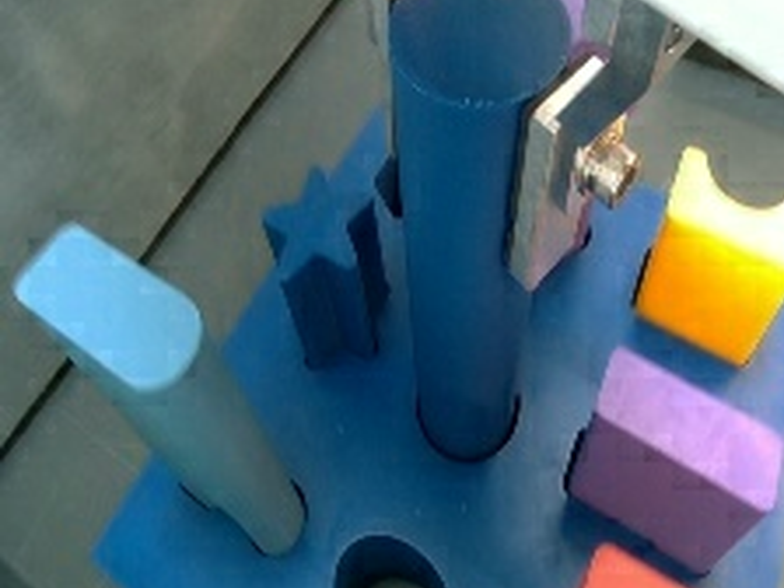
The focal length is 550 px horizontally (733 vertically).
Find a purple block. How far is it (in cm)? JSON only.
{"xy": [673, 463], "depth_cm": 16.1}
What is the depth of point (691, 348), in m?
0.232
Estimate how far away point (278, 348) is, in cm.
24.3
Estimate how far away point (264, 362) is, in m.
0.240
